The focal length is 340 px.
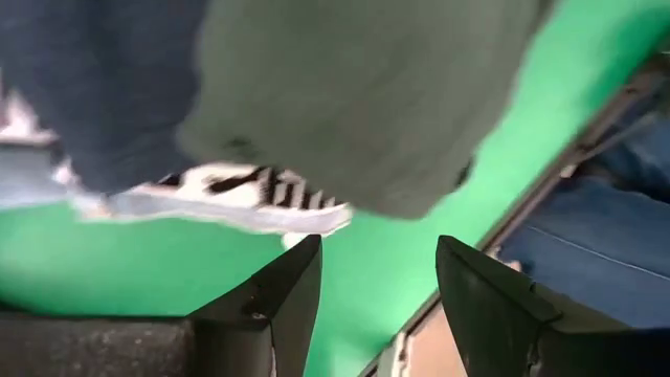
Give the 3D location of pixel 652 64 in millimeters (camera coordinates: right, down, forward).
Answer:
(238, -97, 254)

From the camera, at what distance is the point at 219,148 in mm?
140

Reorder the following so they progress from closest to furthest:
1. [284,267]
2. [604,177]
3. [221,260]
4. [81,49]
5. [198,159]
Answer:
[284,267]
[81,49]
[198,159]
[221,260]
[604,177]

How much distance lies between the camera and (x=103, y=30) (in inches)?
4.33

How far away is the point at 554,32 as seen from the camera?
232 millimetres

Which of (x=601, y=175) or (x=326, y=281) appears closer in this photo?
(x=326, y=281)

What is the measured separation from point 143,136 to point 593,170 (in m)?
0.569

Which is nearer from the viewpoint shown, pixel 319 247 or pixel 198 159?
pixel 319 247

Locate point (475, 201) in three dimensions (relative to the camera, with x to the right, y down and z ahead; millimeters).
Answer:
(110, 8, 270)

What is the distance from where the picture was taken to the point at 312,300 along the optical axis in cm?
8.8

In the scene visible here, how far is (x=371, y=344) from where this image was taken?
301mm

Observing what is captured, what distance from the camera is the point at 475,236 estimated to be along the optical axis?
0.929ft

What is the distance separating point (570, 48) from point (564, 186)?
296 millimetres

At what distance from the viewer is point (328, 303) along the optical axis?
27.1cm

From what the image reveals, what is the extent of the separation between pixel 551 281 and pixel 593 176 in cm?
16.4

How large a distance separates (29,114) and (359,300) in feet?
0.772

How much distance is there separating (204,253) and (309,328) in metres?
0.167

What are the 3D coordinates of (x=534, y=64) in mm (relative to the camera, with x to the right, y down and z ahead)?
(139, -90, 238)

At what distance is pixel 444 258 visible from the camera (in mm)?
96

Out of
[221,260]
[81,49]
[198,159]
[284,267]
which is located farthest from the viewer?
[221,260]

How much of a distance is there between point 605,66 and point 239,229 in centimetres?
29.6

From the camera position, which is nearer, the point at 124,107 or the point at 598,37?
the point at 124,107

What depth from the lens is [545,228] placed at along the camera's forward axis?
466 millimetres
